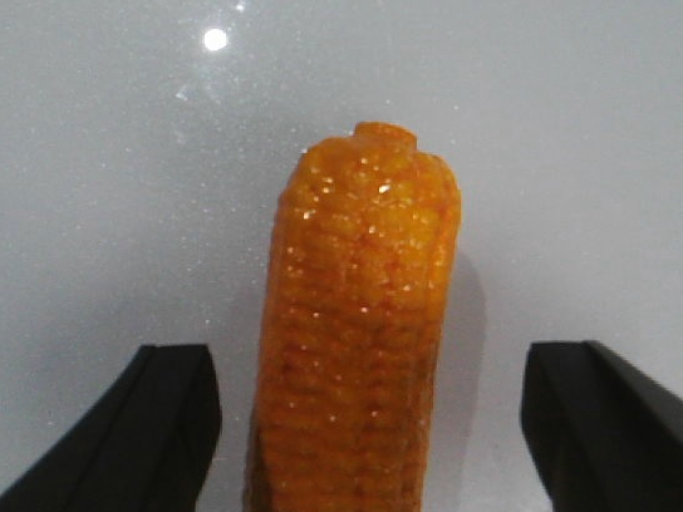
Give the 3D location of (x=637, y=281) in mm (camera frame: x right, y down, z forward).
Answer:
(83, 7, 173)

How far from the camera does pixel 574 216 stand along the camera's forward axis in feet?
0.579

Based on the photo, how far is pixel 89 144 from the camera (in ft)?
0.607

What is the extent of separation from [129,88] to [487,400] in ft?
0.454

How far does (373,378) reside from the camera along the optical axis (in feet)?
0.431

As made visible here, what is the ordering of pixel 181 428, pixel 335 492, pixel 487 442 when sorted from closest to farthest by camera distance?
1. pixel 181 428
2. pixel 335 492
3. pixel 487 442

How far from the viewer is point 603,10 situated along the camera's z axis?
188 millimetres

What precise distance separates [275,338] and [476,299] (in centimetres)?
6.4

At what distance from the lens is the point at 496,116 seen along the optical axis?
7.19 inches

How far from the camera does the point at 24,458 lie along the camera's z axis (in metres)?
0.170

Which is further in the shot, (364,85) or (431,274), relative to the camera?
(364,85)

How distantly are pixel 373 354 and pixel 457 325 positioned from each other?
1.88 inches

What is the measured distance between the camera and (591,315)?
17.2 cm

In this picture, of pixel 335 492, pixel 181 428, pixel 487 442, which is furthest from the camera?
pixel 487 442

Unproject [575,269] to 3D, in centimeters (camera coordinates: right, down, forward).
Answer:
(6.6, 0.4, 17.4)

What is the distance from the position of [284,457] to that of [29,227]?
0.105m

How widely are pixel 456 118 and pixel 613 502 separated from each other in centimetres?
12.7

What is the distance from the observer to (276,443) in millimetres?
131

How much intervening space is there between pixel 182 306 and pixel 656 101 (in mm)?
151

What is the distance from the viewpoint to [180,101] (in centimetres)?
18.7

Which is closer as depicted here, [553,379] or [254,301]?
[553,379]

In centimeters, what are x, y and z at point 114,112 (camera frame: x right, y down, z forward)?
(-6.8, -4.3, 18.7)

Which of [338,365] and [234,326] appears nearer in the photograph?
[338,365]
